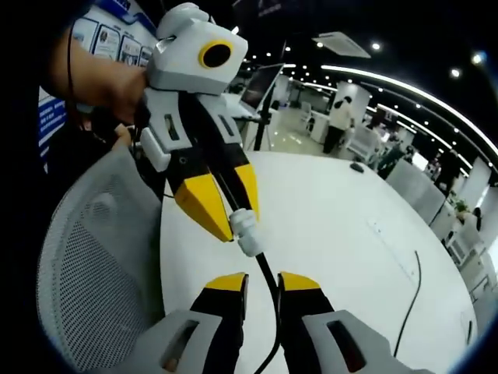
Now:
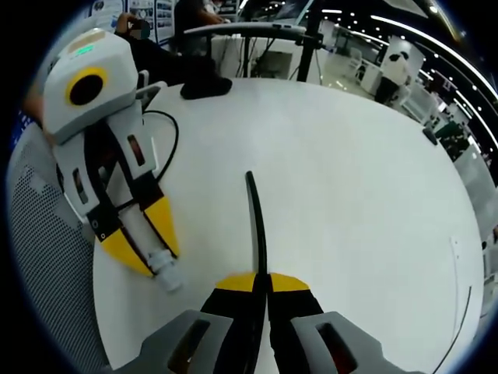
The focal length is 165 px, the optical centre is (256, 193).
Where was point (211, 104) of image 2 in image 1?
hidden
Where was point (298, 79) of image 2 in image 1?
[254, 148]
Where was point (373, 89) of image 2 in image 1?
[321, 138]
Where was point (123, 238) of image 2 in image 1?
moved
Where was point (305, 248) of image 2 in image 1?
[265, 220]
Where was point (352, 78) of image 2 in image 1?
[303, 131]
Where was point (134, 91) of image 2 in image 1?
moved
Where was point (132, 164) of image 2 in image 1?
moved
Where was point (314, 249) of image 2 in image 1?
[269, 220]
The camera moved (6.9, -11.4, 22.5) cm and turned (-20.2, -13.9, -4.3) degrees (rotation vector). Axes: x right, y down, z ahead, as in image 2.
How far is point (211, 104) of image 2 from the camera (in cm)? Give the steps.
Match in image 1: hidden, so can't triangulate
Estimated depth ≈ 24.6 cm
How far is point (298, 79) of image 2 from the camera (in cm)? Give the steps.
Match in image 1: (254, 148)
Lens distortion: too large to triangulate
Estimated depth ≈ 45.5 cm
